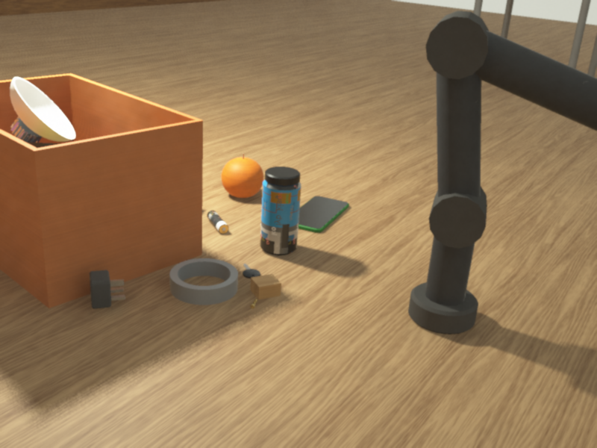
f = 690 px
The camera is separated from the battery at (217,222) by 1.18 m.
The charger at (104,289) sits 0.91 m from the camera.
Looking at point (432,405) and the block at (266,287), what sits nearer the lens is point (432,405).
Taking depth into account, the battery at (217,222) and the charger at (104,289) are 0.31 m apart.
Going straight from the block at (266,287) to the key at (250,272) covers 0.08 m.
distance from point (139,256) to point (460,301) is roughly 0.46 m
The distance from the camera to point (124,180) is 0.94 m.
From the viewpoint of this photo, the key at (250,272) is 1.04 m away.
